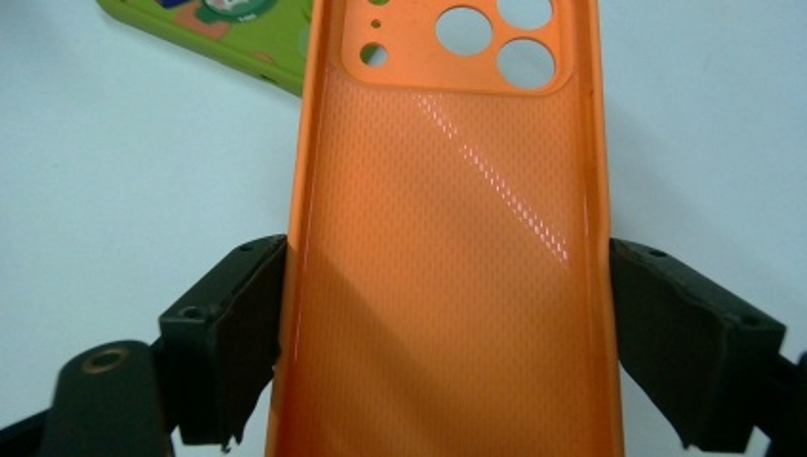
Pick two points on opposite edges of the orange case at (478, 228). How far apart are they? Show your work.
True size ≈ 6.6 cm
Edge pixels: (290, 228), (608, 228)
Size in pixels = 608 − 290 = 318 px
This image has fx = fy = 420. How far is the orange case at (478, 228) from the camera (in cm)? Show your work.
Depth = focal length × true size ÷ size in pixels = 420 × 6.6 ÷ 318 = 8.7 cm
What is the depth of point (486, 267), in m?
0.088
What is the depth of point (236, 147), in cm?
18.9
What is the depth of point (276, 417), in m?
0.077
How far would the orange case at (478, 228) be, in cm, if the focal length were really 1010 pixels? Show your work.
Depth = focal length × true size ÷ size in pixels = 1010 × 6.6 ÷ 318 = 21.0 cm
